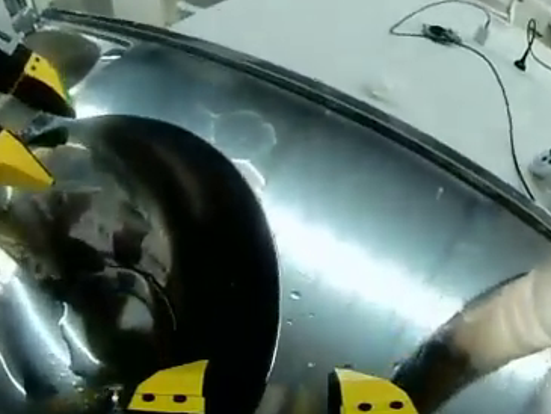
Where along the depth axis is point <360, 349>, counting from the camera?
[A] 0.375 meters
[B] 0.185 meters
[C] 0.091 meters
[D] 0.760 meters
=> [B] 0.185 meters
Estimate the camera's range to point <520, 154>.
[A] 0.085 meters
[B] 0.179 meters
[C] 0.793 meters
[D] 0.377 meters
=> [D] 0.377 meters
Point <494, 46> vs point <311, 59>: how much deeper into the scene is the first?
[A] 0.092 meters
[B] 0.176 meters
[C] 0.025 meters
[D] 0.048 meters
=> [B] 0.176 meters
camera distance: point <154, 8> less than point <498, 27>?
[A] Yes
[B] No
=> [B] No
